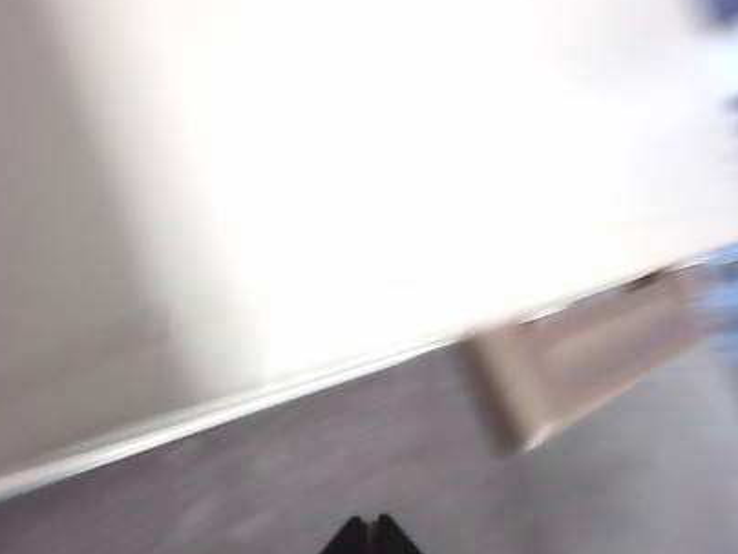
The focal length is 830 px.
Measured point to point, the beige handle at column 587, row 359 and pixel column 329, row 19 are 4.0 in apart.
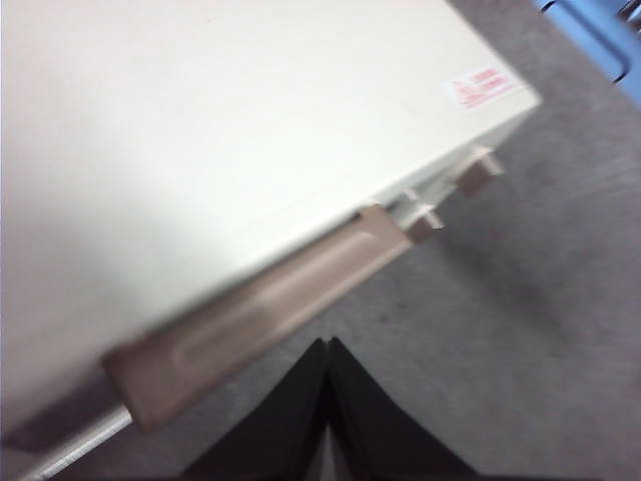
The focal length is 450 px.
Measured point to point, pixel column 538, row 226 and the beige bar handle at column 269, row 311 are 17.7 in apart.
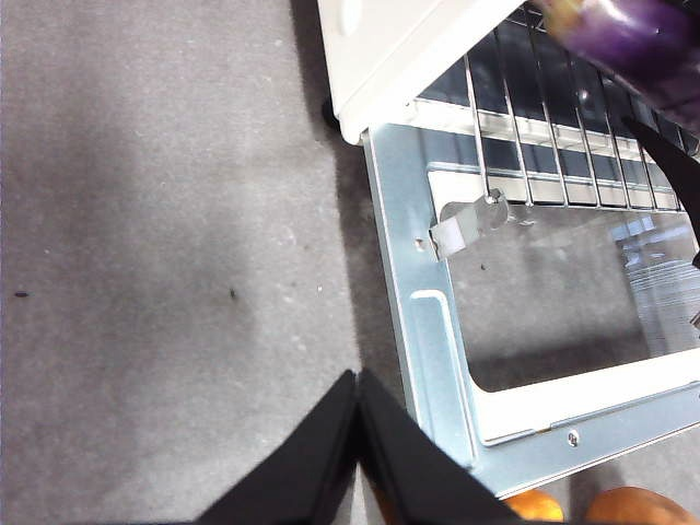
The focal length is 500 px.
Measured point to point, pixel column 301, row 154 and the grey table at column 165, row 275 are 3.6 in apart.
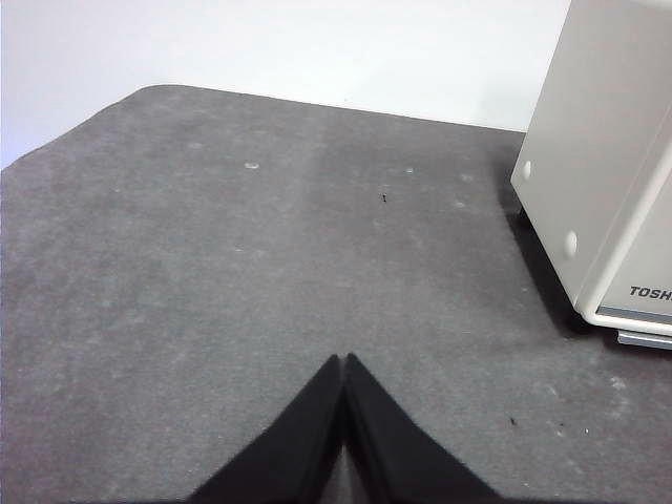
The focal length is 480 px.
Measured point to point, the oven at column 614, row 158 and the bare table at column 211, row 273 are 10.6 in apart.
